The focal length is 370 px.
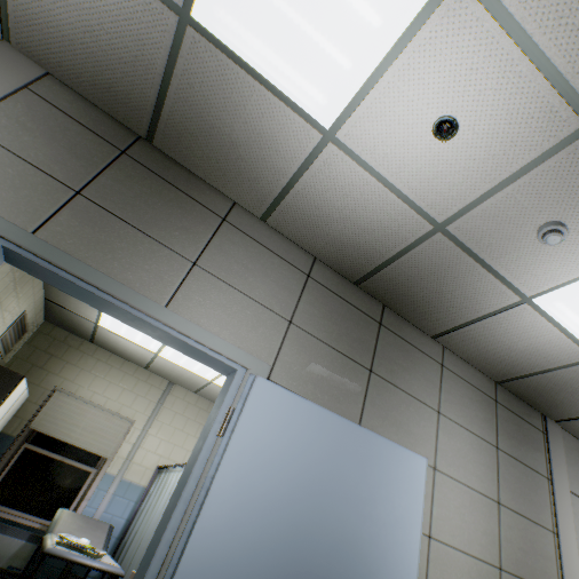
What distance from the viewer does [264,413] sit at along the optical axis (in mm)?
2285

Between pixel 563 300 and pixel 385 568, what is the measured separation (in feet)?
7.46

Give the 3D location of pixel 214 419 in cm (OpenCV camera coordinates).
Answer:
(-45, 79, 226)

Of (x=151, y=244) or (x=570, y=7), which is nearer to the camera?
(x=570, y=7)

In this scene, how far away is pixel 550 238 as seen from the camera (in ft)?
7.30

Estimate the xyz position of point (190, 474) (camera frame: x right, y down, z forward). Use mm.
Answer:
(-538, 1022, 2058)

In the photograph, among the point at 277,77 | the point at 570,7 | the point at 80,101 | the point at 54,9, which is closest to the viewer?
the point at 570,7

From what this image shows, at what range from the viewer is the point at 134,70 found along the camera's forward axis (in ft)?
7.98

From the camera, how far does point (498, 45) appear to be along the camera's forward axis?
1677 millimetres

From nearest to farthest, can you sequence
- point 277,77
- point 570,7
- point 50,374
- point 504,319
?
point 570,7
point 277,77
point 504,319
point 50,374

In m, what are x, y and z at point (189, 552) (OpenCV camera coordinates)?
(-0.48, 1.29, 1.82)

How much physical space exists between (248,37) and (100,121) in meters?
1.32

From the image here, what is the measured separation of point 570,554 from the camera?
10.6ft

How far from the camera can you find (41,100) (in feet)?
8.46

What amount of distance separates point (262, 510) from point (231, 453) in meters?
0.35

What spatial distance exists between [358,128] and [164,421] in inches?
246

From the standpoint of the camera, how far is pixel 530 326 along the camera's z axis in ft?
9.78

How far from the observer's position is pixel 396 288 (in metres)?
3.17

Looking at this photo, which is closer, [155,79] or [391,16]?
[391,16]

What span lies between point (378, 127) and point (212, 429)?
6.73 feet

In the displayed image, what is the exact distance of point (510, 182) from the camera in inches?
84.5

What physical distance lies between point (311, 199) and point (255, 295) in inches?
32.6

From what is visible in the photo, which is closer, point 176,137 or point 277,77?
point 277,77
